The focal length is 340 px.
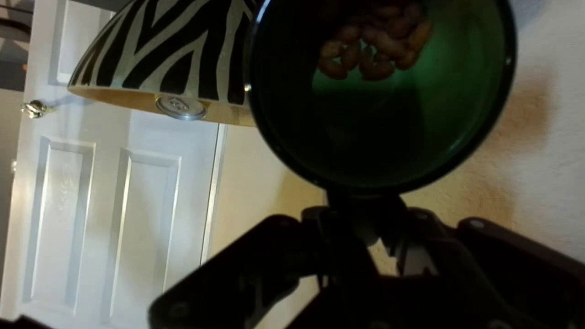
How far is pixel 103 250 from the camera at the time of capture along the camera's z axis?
1069 millimetres

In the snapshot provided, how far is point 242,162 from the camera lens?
3.200ft

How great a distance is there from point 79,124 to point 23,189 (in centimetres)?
30.2

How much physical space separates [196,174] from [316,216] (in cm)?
94.8

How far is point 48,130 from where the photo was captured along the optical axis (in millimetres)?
1158

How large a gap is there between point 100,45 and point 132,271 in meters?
0.871

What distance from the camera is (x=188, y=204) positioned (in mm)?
1021

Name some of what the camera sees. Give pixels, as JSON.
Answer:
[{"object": "mug", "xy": [374, 132]}]

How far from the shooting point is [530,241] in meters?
0.113

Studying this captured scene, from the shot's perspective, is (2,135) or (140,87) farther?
(2,135)

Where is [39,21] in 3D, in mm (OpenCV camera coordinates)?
(-917, -516, 1203)

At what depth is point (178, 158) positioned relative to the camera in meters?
1.045

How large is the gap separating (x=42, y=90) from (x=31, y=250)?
21.75 inches

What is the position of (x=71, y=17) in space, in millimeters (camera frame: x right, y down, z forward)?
(-803, -531, 1204)

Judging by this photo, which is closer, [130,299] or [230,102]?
[230,102]

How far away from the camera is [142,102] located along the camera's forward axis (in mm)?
500

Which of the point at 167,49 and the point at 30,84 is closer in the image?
the point at 167,49

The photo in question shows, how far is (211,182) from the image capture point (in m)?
1.015
